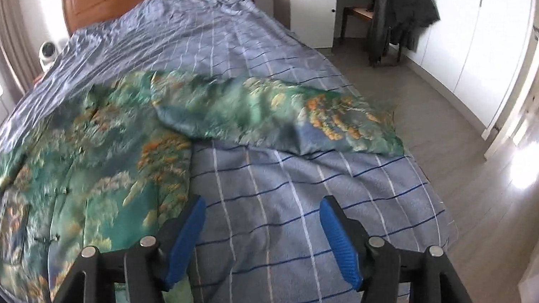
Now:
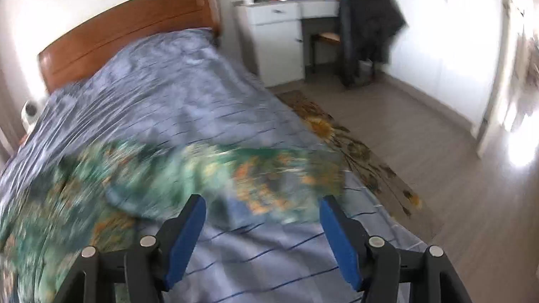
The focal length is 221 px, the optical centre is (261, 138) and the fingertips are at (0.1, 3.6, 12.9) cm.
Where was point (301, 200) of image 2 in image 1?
[369, 132]
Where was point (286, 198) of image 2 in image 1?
[356, 129]
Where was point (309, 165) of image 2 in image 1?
[370, 108]
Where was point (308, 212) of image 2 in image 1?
[375, 143]
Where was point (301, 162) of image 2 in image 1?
[362, 104]
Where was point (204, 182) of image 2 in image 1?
[272, 109]
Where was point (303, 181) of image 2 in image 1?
[369, 118]
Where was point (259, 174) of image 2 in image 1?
[328, 108]
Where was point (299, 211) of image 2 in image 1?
[367, 141]
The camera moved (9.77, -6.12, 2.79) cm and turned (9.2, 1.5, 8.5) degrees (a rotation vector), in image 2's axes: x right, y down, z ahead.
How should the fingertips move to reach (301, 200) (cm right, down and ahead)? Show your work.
In image 1: (369, 132)
Lens distortion: too large to triangulate
Depth ≈ 27.4 cm
Right of the camera ≈ 5.2 cm
Down from the camera ≈ 8.0 cm
Offset = (right, down, depth) − fingertips = (5.2, 8.0, 27.4) − (0.1, 3.6, 12.9) = (5.1, 4.4, 14.5) cm
If I closed now, would that point be between the fingertips? no
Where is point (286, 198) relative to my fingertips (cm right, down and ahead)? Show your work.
In image 1: (356, 129)
Lens distortion: too large to triangulate
Depth ≈ 27.9 cm
Right of the camera ≈ 3.3 cm
Down from the camera ≈ 7.8 cm
Offset = (right, down, depth) − fingertips = (3.3, 7.8, 27.9) − (0.1, 3.6, 12.9) = (3.2, 4.2, 15.0) cm
If I closed now, would that point be between the fingertips? no
